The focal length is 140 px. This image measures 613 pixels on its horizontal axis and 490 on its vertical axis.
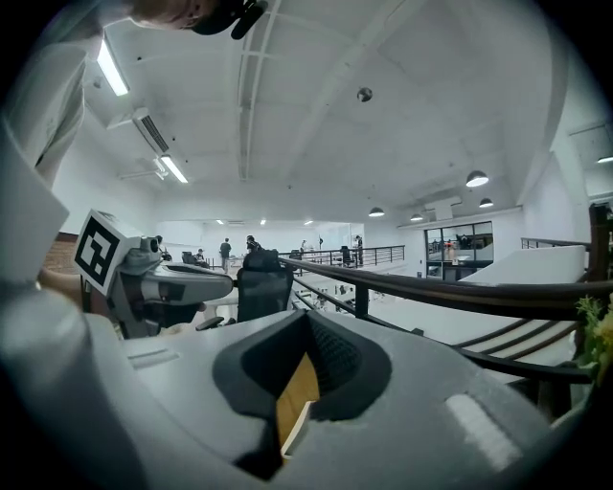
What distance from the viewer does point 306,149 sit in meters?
3.094

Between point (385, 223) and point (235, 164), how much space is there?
5556mm

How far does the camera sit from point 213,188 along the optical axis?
3762 millimetres

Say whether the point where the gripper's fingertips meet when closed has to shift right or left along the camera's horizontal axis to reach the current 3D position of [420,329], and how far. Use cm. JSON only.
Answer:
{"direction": "right", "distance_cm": 148.4}

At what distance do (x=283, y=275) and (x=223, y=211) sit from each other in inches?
150.08

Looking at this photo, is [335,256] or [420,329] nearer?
[420,329]

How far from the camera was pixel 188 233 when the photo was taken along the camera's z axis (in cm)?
378.2

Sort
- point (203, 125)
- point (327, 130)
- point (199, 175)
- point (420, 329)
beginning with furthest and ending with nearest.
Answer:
point (199, 175) → point (327, 130) → point (203, 125) → point (420, 329)

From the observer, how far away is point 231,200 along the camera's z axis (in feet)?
12.917

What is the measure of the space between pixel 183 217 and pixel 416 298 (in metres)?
5.270

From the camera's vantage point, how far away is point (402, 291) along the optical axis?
0.449 m

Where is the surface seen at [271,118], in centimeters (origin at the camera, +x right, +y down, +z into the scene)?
(-67.6, -226.9, 217.8)

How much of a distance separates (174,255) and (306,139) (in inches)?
196.39

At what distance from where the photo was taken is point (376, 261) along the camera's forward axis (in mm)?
5611

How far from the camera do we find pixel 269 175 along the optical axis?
405.9 centimetres

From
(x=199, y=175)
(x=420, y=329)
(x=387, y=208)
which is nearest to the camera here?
(x=420, y=329)

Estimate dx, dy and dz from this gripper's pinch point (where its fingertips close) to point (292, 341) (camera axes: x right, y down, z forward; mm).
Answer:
(-3, 13, -23)

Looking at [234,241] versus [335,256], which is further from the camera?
[335,256]

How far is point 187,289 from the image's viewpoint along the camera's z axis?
0.425ft

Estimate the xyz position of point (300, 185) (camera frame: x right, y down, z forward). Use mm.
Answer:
(-239, -1700, 4278)

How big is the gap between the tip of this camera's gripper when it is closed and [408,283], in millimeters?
489

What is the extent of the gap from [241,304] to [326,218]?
12.997 ft

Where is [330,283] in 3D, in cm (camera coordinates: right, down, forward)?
(76.8, 145.3, 474.9)

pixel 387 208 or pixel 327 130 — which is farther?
pixel 387 208

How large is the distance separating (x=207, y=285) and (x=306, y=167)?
13.658ft

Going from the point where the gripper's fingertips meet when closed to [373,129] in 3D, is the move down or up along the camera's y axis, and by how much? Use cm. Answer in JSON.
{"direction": "up", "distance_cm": 233.0}

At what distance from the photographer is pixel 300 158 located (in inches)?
132.84
